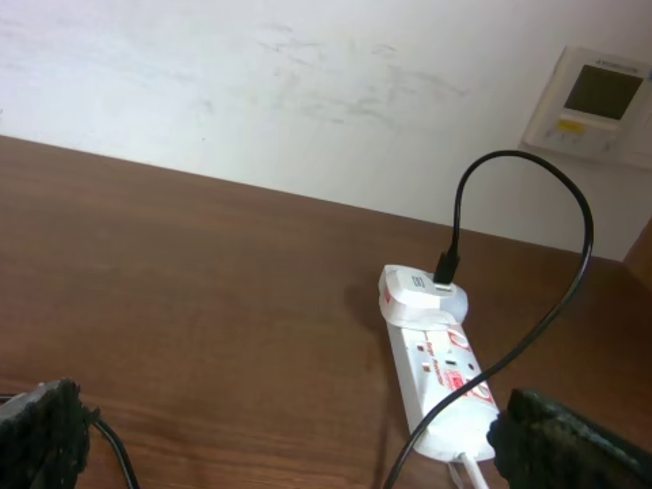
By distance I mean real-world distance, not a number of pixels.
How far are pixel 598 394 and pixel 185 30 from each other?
0.58 meters

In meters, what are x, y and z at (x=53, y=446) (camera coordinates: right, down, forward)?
(-0.052, 0.039, 0.081)

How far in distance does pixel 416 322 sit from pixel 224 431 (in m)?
0.17

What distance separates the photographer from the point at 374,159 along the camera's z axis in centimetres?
61.4

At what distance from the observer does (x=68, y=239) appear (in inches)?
15.92

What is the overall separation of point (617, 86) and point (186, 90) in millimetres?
540

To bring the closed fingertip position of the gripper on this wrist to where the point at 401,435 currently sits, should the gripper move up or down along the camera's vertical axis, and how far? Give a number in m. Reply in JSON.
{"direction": "down", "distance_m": 0.098}

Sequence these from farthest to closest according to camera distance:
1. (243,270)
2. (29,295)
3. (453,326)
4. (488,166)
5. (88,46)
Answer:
(488,166), (88,46), (243,270), (453,326), (29,295)

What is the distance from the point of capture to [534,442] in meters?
0.09

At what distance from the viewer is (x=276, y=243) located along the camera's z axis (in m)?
0.50

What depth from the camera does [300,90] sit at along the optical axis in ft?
1.84

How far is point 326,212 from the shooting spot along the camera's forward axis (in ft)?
1.99

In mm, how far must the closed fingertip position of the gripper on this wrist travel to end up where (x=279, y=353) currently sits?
260

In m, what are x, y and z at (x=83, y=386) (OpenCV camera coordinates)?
(-0.157, 0.092, 0.275)

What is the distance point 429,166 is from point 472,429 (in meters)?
0.40

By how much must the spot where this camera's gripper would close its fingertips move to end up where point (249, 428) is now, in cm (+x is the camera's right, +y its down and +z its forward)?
(-4.3, 8.5, 18.8)

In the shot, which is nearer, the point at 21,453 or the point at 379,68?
the point at 21,453

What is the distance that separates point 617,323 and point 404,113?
1.179 ft

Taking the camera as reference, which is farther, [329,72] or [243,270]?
[329,72]

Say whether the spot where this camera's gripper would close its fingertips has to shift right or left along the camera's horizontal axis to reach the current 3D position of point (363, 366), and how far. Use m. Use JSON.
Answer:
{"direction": "right", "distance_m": 0.036}

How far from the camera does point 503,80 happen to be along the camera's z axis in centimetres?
57.1

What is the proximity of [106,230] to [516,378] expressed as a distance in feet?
1.36

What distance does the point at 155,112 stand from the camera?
0.56 metres

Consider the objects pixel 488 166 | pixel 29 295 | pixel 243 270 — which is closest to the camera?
pixel 29 295

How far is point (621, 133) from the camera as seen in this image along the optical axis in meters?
0.61

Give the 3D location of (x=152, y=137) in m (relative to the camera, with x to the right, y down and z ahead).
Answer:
(-0.234, -0.144, 0.579)

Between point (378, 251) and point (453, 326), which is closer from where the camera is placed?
point (453, 326)
